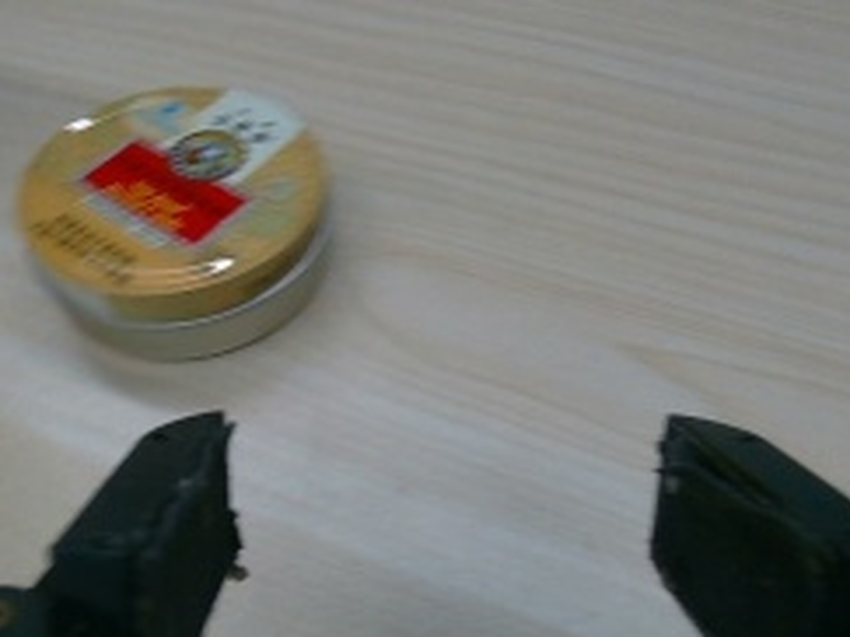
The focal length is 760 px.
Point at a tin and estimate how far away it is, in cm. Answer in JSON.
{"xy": [176, 218], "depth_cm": 16.6}
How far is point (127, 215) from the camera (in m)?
0.166
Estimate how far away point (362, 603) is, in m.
0.143
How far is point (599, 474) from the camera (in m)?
0.157
